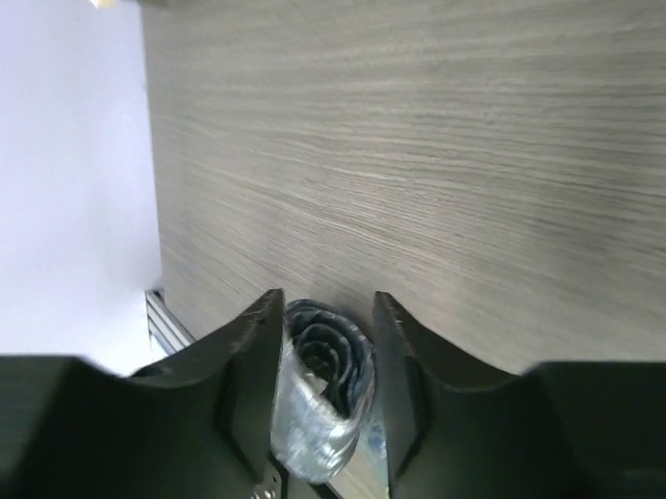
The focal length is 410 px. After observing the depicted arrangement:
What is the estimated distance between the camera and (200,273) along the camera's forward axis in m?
0.475

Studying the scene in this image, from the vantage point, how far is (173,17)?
412mm

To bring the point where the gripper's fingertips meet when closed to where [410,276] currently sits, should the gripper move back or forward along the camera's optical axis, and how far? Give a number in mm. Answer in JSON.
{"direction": "forward", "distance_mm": 84}

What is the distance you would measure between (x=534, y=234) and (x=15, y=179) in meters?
0.591

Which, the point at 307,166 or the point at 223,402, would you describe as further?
the point at 307,166

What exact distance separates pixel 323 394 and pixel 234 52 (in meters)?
0.276

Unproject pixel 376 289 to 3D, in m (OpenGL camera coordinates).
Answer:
(0.026, -0.025, -0.257)

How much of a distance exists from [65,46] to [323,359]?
0.506 m

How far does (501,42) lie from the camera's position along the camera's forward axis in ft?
0.563

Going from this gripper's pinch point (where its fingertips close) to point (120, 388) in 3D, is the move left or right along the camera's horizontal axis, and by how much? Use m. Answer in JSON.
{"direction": "left", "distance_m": 0.020}

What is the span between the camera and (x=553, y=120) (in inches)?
6.38

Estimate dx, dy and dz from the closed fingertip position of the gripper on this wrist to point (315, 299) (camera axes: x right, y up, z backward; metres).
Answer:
(-0.011, -0.021, -0.159)

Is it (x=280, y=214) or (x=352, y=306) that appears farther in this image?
(x=280, y=214)

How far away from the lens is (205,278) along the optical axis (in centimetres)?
46.6

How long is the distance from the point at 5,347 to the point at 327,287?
530mm

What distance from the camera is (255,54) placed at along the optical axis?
31.0cm

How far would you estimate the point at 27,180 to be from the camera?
1.677 feet

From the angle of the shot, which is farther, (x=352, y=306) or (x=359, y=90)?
(x=352, y=306)

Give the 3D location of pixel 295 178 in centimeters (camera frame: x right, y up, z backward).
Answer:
(-2.9, 5.2, -30.1)

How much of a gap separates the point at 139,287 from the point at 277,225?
43.0cm

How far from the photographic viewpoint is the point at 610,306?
0.158 metres

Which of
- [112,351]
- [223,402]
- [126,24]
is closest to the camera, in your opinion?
[223,402]

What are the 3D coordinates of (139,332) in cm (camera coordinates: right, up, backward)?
(-32.9, -14.1, -68.5)

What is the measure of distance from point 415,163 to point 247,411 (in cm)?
16.4

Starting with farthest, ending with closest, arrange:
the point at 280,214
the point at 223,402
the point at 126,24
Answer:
1. the point at 126,24
2. the point at 280,214
3. the point at 223,402

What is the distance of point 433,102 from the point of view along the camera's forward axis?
202mm

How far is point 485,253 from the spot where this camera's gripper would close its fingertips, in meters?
0.089
